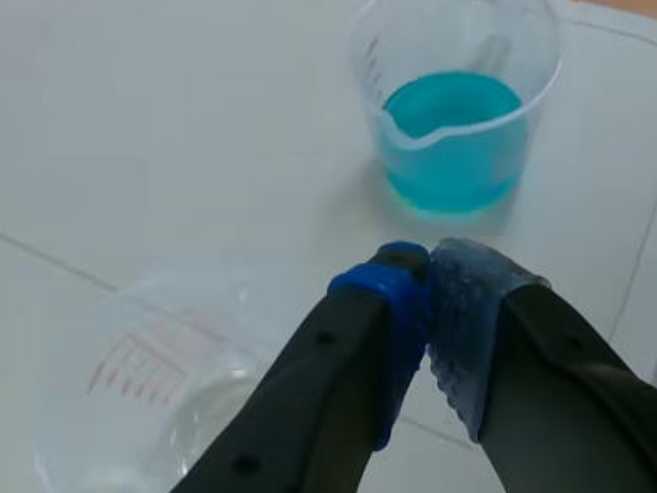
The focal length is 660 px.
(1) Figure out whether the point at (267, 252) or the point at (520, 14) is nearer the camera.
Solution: The point at (520, 14)
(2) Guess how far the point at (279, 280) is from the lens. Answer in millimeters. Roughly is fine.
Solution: Around 342 mm
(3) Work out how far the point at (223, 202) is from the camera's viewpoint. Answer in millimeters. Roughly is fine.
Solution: Around 372 mm
